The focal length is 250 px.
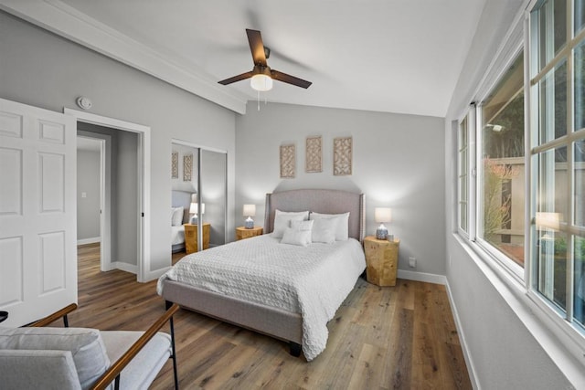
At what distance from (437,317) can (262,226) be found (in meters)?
3.15

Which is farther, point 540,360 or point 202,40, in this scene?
point 202,40

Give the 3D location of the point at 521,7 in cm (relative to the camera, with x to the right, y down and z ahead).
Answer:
(104, -85, 114)

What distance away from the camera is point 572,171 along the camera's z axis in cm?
81

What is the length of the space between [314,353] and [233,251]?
1428 mm

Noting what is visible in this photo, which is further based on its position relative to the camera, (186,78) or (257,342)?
(186,78)

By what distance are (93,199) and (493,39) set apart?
7649 mm

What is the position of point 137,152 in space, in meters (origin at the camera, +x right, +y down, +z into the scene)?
(-2.24, -0.61, 3.63)

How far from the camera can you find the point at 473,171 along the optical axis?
90.9 inches

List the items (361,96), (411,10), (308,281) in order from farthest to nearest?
(361,96)
(308,281)
(411,10)

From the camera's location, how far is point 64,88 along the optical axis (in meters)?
2.71

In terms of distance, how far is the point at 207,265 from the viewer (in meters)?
2.51

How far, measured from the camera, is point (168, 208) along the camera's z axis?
3.88 meters

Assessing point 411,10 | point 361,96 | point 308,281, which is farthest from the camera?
point 361,96

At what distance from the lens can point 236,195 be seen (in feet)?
17.2

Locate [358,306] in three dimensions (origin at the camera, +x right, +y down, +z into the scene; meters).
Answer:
(0.76, 1.28, 2.89)

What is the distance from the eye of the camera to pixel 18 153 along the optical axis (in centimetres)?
234

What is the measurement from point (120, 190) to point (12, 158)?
1.91m

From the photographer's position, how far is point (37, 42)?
98.8 inches

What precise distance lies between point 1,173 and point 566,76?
12.4 feet

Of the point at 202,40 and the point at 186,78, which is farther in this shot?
the point at 186,78

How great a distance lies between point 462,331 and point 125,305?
11.3 ft

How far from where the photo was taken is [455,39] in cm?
184
